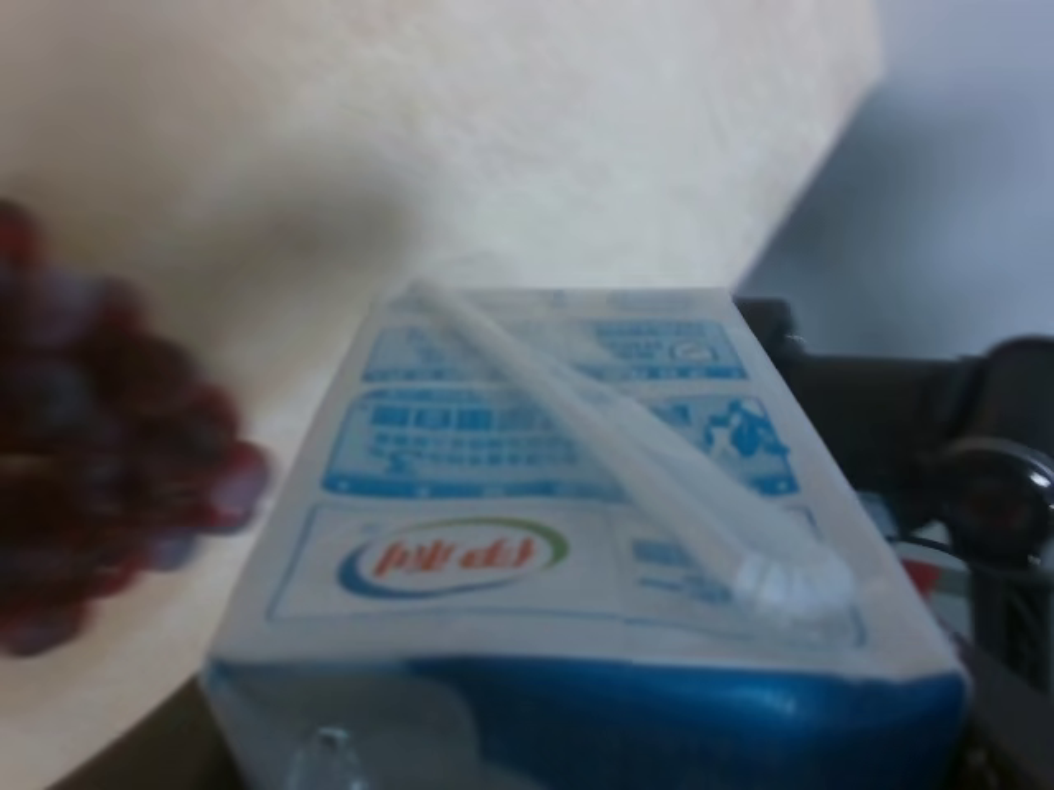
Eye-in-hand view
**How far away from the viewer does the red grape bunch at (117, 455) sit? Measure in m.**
approx. 0.233 m

